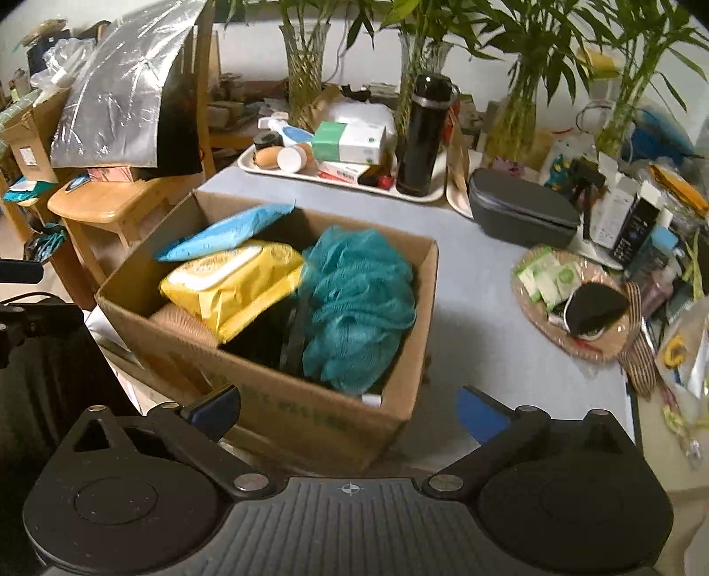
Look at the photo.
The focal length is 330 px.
Between the surface at (155, 359) and the surface at (428, 100), the nearer to the camera turns out to be the surface at (155, 359).
The depth of the surface at (463, 374) is 0.384 metres.
The real-world distance between the surface at (429, 255) and the surface at (255, 99) is approximately 1.193 metres.
The 3D distance between the surface at (463, 374) and the surface at (474, 218) comes to 0.289 metres.
The surface at (474, 218) lies at roughly 0.534 metres from the camera.
The estimated depth of the surface at (411, 353) from the camera is 0.226 metres.
